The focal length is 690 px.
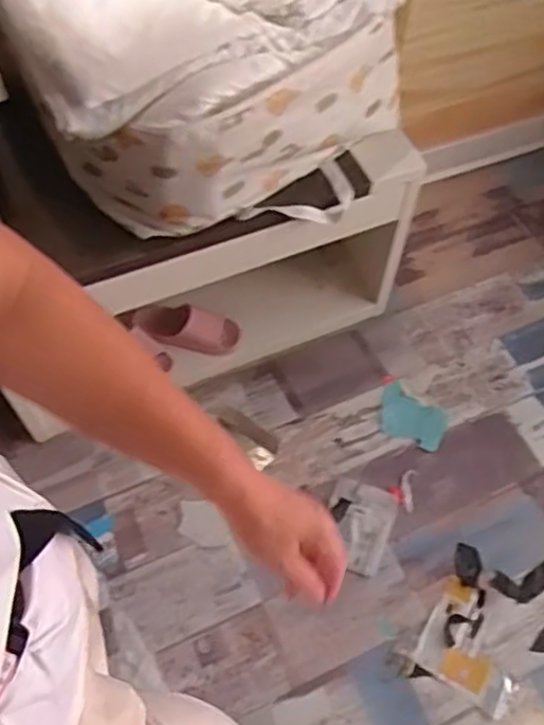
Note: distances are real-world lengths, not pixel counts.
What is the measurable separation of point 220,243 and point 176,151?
0.242 meters

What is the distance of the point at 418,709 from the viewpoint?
1.254 m

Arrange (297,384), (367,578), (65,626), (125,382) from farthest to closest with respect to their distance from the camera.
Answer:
(297,384), (367,578), (125,382), (65,626)

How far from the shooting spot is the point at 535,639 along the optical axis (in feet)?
4.349

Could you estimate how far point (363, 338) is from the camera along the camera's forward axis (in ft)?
5.605

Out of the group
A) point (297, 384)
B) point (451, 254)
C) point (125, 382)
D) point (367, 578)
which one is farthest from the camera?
point (451, 254)

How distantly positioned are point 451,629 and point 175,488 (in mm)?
634

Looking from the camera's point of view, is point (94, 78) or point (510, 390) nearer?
point (94, 78)

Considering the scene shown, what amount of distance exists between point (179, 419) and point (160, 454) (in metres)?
0.029

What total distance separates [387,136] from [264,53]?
31.1 centimetres

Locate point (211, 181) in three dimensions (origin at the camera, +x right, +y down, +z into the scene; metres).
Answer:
(-0.098, -0.293, 1.130)

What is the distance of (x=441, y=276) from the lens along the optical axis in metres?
1.833

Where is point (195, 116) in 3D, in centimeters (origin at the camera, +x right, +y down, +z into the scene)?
(-11.3, -36.4, 104.0)

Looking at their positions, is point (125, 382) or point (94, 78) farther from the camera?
point (94, 78)

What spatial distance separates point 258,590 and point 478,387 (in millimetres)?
717

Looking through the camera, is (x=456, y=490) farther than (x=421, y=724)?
Yes

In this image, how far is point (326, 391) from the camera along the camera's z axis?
5.347ft

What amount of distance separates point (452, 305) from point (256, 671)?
1.008 m

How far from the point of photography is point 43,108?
4.154 ft

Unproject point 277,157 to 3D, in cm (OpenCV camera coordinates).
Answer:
(1.0, -34.4, 116.9)

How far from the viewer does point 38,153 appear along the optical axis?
4.472ft

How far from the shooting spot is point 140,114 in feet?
3.426

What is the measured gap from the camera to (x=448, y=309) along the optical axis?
5.800 feet
